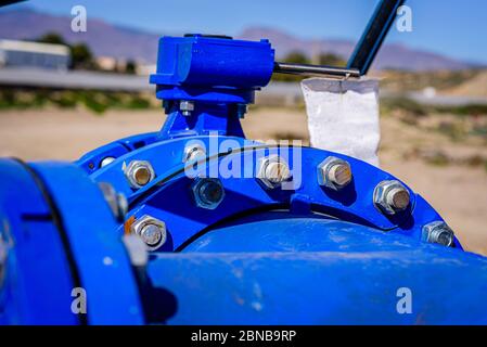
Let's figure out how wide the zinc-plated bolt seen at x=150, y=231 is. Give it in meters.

about 0.040 m

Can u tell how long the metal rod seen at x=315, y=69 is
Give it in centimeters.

about 15.0 cm

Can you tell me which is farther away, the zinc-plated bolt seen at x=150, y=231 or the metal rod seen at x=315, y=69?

the metal rod

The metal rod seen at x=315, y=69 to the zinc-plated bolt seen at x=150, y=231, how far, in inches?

about 18.8 in

